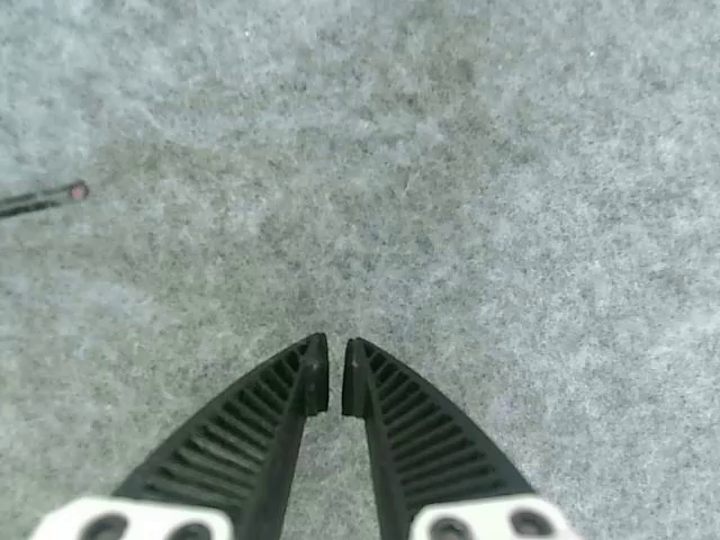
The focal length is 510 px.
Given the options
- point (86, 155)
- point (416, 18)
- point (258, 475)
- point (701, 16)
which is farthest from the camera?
point (701, 16)

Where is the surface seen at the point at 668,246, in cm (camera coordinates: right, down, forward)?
(9.5, -0.8, 16.4)

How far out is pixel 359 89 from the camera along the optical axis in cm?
13.9

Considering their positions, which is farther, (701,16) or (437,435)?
(701,16)

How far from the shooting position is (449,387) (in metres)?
0.143

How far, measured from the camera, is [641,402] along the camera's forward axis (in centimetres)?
15.9

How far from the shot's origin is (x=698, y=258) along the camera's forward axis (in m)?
0.167

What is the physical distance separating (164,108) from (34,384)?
0.072m

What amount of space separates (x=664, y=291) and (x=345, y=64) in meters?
0.121

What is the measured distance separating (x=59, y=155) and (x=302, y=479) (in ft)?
0.325

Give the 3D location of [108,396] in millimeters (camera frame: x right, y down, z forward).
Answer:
(-63, 30, 121)

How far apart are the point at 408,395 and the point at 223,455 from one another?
40 mm

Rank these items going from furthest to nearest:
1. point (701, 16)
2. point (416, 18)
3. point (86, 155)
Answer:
point (701, 16) > point (416, 18) > point (86, 155)

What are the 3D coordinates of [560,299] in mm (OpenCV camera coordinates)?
(57, 9, 153)

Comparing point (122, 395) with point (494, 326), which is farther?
point (494, 326)

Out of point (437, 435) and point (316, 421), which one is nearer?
point (437, 435)

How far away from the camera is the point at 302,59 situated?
0.135 m

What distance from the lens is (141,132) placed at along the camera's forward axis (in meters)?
0.125

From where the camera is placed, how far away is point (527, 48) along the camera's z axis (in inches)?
6.01

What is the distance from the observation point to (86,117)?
0.122 metres

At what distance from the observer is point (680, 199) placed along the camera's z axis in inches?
6.52

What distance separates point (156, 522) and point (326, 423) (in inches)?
2.60
